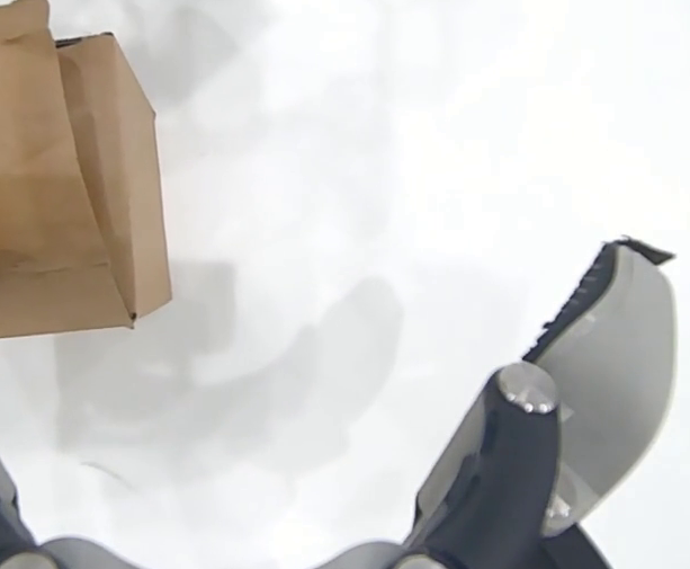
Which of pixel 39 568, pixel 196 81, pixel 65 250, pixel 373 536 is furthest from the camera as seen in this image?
pixel 373 536

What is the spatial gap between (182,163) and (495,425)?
6.92 inches

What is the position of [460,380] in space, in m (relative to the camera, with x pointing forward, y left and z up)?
(0.242, -0.045, -0.040)

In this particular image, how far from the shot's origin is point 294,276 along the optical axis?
0.23 metres

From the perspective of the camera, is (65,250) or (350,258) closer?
(65,250)

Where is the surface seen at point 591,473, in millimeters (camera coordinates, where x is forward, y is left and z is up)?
(83, -33, -26)

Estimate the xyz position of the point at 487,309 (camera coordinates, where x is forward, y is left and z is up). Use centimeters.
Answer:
(24.2, -5.7, -1.1)

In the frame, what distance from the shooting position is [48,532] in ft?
0.71

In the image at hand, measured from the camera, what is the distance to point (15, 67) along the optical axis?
93 millimetres

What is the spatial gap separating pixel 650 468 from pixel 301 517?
151 millimetres

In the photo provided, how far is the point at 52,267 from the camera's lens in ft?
0.40

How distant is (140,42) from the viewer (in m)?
0.21

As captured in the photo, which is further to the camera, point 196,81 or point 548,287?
point 548,287

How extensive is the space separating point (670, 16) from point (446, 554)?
0.27 meters

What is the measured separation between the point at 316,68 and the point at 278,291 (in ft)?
0.31

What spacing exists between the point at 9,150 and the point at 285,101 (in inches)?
5.43

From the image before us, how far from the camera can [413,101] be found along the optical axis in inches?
9.11

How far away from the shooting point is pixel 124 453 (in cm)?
21.9

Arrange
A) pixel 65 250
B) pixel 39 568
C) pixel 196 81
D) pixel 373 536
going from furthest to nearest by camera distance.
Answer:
1. pixel 373 536
2. pixel 196 81
3. pixel 65 250
4. pixel 39 568

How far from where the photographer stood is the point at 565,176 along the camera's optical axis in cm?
24.5

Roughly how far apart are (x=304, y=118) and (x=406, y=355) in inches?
4.23

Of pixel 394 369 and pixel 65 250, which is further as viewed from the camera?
pixel 394 369

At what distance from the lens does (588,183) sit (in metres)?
0.25
